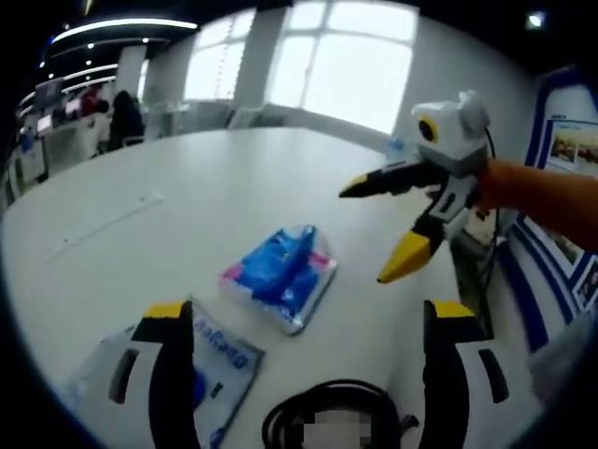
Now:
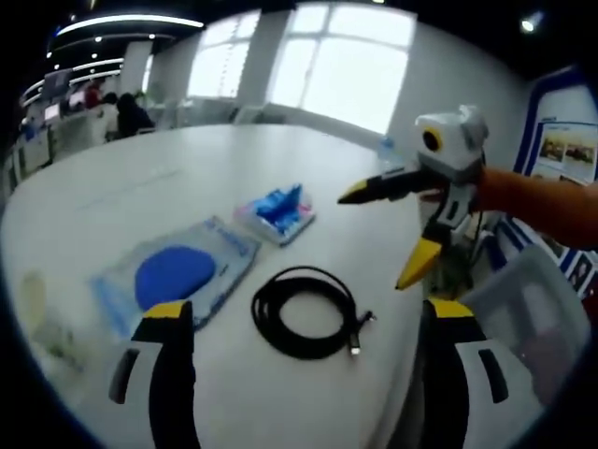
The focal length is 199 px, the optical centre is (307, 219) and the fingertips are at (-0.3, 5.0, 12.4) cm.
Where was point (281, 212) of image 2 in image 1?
[291, 274]
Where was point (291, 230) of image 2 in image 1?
[305, 309]
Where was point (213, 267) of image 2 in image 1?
[201, 383]
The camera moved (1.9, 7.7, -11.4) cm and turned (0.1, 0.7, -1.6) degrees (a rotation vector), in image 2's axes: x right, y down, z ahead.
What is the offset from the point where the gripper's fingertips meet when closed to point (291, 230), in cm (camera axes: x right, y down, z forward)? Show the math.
In image 1: (305, 309)
Lens distortion: small
Corrected for the turn = (305, 309) rotated by (-0.1, -0.7, 1.6) degrees = (300, 309)
Parallax in y = 309 − 230 = 79 px
Pixels from centre = 309 − 219 = 90 px
Depth = (focal length × move down − pixels from centre × move ahead) / parallax = (199 × 7.7 − 90 × (-11.4)) / 79 = (1532.3 − (-1026)) / 79 = 2558.3 / 79 = 32.4 cm
Right of the camera = (x − centre x) × depth / focal length = (291 − 307) × 32.4 / 199 = -2.6 cm
Down from the camera = (y − centre y) × depth / focal length = (230 − 219) × 32.4 / 199 = 1.8 cm
Offset = (right, down, depth) − fingertips = (-2.6, 1.8, 32.4) − (-0.3, 5.0, 12.4) = (-2.3, -3.2, 20.0) cm
Between the fingers? no
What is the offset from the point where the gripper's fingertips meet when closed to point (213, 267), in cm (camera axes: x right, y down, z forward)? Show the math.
In image 1: (201, 383)
Lens distortion: too large to triangulate
Depth by eye ≈ 21.3 cm
Right of the camera ≈ -11.1 cm
Down from the camera ≈ 5.6 cm
Offset = (right, down, depth) − fingertips = (-11.1, 5.6, 21.3) − (-0.3, 5.0, 12.4) = (-10.8, 0.6, 8.9) cm
Between the fingers? no
